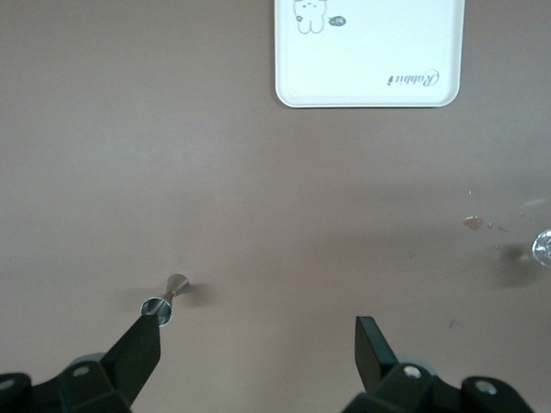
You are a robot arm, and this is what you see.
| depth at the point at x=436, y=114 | 0.572 m |
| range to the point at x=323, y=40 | 0.553 m |
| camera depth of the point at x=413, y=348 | 0.631 m |
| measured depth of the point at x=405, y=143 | 0.578 m |
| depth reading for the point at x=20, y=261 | 0.606 m |
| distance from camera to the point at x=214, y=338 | 0.628 m |
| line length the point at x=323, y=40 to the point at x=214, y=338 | 0.566 m |
